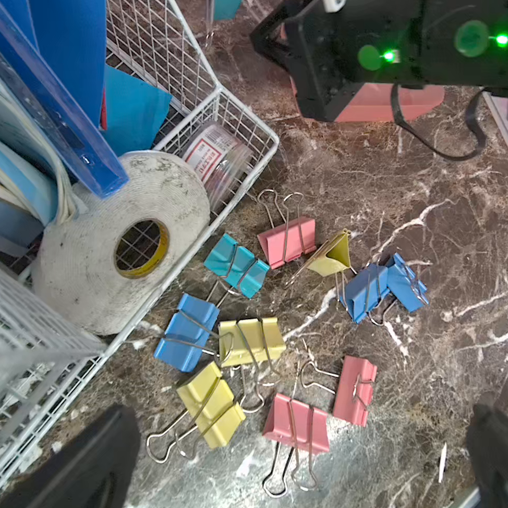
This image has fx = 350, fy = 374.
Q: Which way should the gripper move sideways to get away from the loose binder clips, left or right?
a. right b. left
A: a
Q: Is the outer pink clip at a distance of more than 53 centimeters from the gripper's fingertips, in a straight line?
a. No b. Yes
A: a
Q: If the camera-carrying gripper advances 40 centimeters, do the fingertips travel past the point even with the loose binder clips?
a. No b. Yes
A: b
